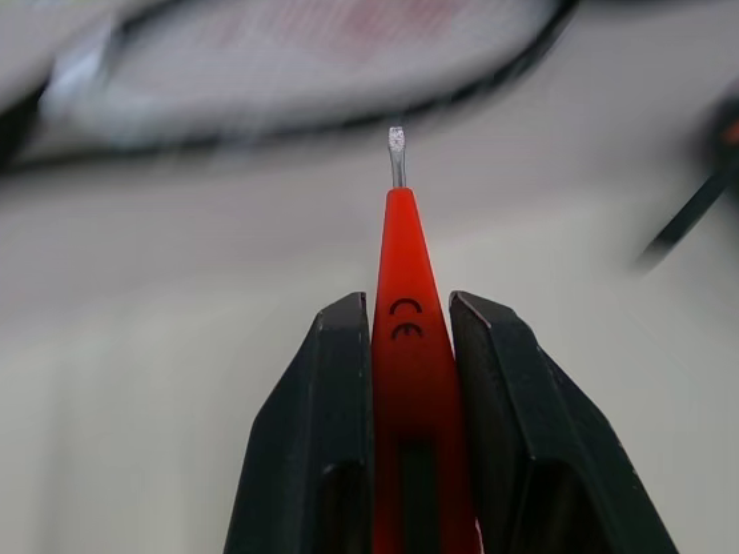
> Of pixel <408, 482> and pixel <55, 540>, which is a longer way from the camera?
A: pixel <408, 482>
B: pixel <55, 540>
B
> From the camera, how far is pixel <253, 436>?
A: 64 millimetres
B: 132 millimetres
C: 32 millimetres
A
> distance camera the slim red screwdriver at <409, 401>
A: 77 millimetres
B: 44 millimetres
A
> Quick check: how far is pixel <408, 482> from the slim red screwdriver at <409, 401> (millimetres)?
12 millimetres
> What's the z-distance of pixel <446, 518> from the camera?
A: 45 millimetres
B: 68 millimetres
B
